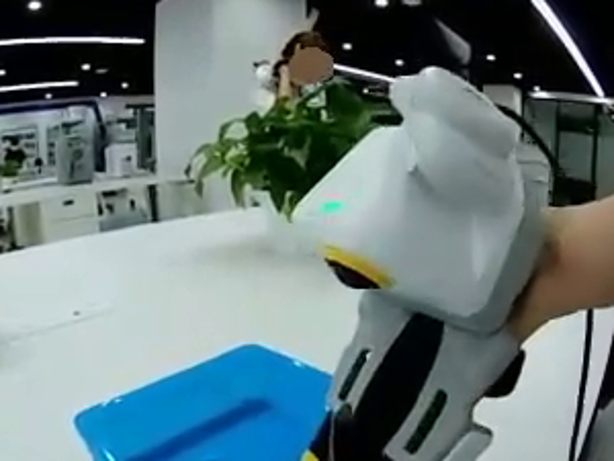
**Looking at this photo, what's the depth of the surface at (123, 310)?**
About 0.55 m

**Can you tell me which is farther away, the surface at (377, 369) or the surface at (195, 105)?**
The surface at (195, 105)

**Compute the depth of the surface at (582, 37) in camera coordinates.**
About 3.40 m

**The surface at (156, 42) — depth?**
About 3.31 m

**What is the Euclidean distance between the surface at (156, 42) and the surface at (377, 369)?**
About 3.80 m

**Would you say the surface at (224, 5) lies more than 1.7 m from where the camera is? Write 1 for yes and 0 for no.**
1

